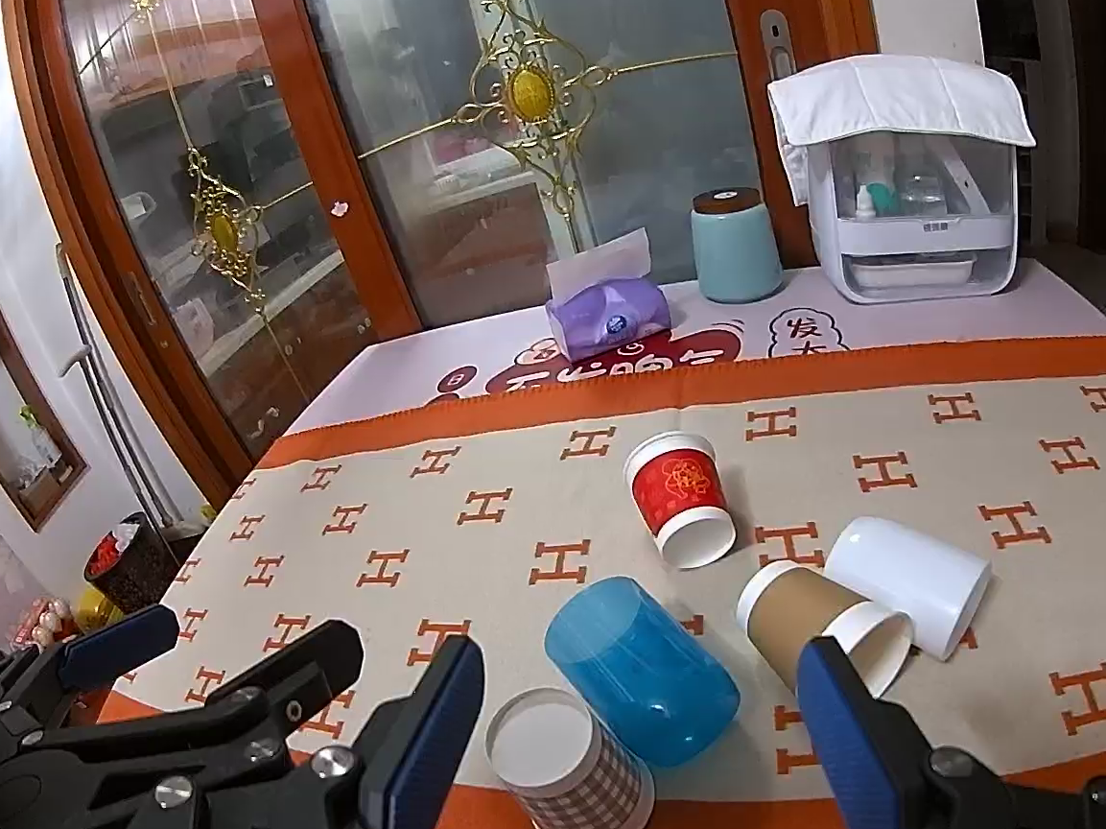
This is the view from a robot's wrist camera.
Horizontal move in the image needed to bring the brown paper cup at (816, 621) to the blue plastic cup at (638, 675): left.
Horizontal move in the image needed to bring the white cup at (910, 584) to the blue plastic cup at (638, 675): left.
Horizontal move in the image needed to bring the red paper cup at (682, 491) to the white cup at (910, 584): right.
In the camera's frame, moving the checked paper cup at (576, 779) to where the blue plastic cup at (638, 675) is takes 2.7 cm to the right, 3.0 cm up and 6.0 cm forward.
